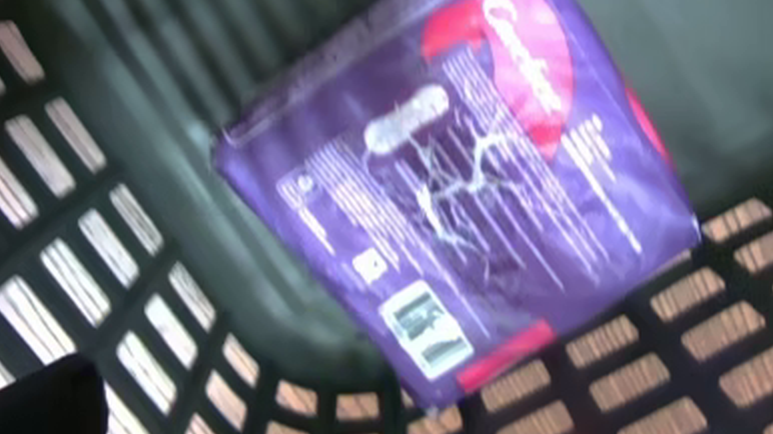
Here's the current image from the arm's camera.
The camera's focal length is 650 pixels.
**Suppose the image is a map with north at the top. Is the printed barcode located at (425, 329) north of the purple packet located at (443, 159)?
1: yes 2: no**
2

**If this picture were projected onto a screen, which side would the basket located at (39, 29) be on for the audience in front: right or left?
1: right 2: left**
2

